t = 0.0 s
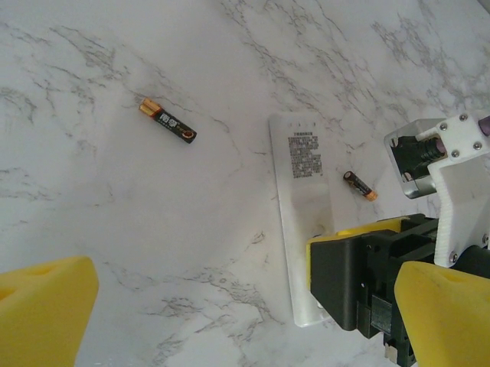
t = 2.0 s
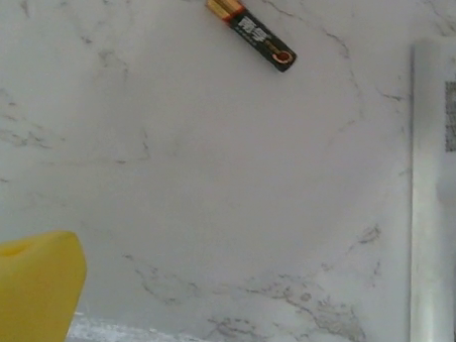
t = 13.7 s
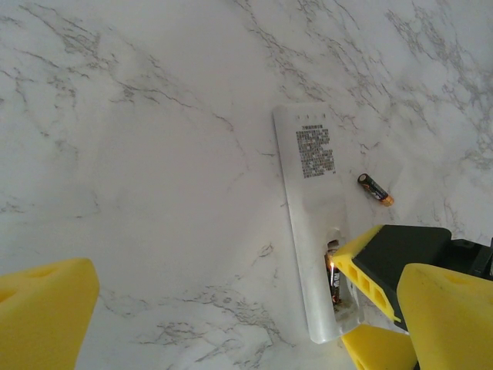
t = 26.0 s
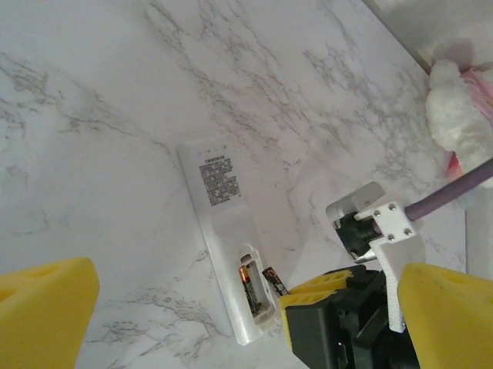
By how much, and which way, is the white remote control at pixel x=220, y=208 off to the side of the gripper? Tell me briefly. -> 1.0 inches left.
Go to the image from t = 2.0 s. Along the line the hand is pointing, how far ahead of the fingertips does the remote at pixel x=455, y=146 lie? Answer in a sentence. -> That'd be 3.8 inches.
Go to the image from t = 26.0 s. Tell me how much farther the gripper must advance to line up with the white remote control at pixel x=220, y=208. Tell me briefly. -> Estimated 5.5 inches.
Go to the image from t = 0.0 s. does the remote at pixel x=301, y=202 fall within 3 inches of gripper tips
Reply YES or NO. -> NO
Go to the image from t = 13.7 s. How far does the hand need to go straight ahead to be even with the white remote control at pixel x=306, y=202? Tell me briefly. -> 4.5 inches more.
